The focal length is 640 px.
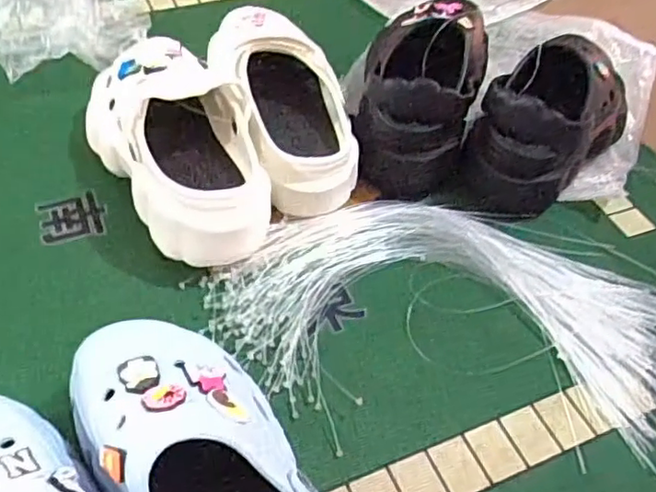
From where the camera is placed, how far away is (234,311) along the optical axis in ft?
1.67

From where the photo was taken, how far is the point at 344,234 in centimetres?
55.6

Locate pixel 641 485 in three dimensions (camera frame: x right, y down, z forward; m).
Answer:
(0.220, 0.168, 0.450)

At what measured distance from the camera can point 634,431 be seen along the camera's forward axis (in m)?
0.47

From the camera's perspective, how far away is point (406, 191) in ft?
1.99

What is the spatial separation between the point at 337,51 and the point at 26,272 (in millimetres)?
433

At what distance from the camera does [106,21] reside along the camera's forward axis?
72.4 centimetres

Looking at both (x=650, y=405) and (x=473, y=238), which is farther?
(x=473, y=238)

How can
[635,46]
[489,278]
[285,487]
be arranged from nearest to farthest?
[285,487] < [489,278] < [635,46]

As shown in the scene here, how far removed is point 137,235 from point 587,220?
422 millimetres

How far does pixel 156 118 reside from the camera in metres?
0.56

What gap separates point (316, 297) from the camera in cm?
51.8

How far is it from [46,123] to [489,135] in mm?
435

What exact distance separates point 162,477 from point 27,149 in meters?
0.39

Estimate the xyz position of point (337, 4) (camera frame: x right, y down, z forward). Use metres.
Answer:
(0.012, -0.316, 0.829)

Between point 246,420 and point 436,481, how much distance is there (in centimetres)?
15.7

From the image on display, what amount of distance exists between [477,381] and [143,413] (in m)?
0.26

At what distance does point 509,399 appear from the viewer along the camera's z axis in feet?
1.58

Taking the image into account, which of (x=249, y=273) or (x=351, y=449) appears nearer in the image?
(x=351, y=449)

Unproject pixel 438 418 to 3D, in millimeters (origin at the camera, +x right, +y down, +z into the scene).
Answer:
(81, 127, 468)

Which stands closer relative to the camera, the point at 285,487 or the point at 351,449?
the point at 285,487

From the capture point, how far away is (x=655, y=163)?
686 mm

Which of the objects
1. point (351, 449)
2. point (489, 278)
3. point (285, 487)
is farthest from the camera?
point (489, 278)
